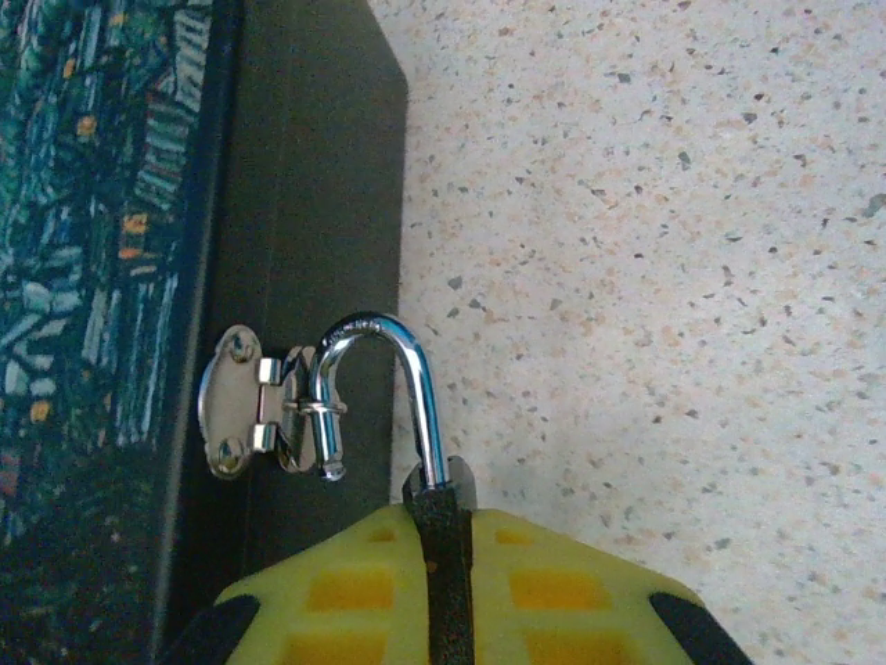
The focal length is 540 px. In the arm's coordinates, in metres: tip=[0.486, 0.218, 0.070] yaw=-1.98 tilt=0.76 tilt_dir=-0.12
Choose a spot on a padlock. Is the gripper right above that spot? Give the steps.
Padlock: pixel (445, 553)
Spot straight below the gripper: (453, 539)
Gap right in the image ~ 0.002 m
Gap up in the image ~ -0.001 m
Image right, in the arm's axes = (cos(yaw), sin(yaw)) = (cos(-1.98), sin(-1.98)) = (-0.398, -0.917)
Image up, in the arm's axes = (-sin(yaw), cos(yaw)) = (0.917, -0.398)
Move = gap right * image right + gap up * image up = 0.002 * (-0.398, -0.917) + (-0.001) * (0.917, -0.398) = (-0.002, -0.001) m
Goal = tip + move = (0.486, 0.218) + (-0.002, -0.001) = (0.484, 0.217) m
Distance to move = sqrt((-0.002)**2 + (-0.001)**2) = 0.002 m
Lined up (within 0.02 m)? 0.002 < 0.02, so yes
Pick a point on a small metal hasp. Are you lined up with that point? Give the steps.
Small metal hasp: pixel (236, 408)
Spot straight below the gripper: (453, 539)
Gap right in the image ~ -0.028 m
Gap up in the image ~ 0.021 m
Image right, in the arm's axes = (cos(yaw), sin(yaw)) = (cos(-1.98), sin(-1.98)) = (-0.398, -0.917)
Image up, in the arm's axes = (-sin(yaw), cos(yaw)) = (0.917, -0.398)
Move = gap right * image right + gap up * image up = -0.028 * (-0.398, -0.917) + 0.021 * (0.917, -0.398) = (0.030, 0.017) m
Goal = tip + move = (0.486, 0.218) + (0.030, 0.017) = (0.516, 0.235) m
Distance to move = sqrt(0.030**2 + 0.017**2) = 0.034 m
Lined up (within 0.02 m)? 0.034 >= 0.02, so no
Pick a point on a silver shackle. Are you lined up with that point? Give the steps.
Silver shackle: pixel (427, 417)
Spot straight below the gripper: (453, 539)
Gap right in the image ~ -0.001 m
Gap up in the image ~ 0.019 m
Image right, in the arm's axes = (cos(yaw), sin(yaw)) = (cos(-1.98), sin(-1.98)) = (-0.398, -0.917)
Image up, in the arm's axes = (-sin(yaw), cos(yaw)) = (0.917, -0.398)
Move = gap right * image right + gap up * image up = -0.001 * (-0.398, -0.917) + 0.019 * (0.917, -0.398) = (0.018, -0.007) m
Goal = tip + move = (0.486, 0.218) + (0.018, -0.007) = (0.504, 0.211) m
Distance to move = sqrt(0.018**2 + (-0.007)**2) = 0.019 m
Lined up (within 0.02 m)? 0.019 < 0.02, so yes
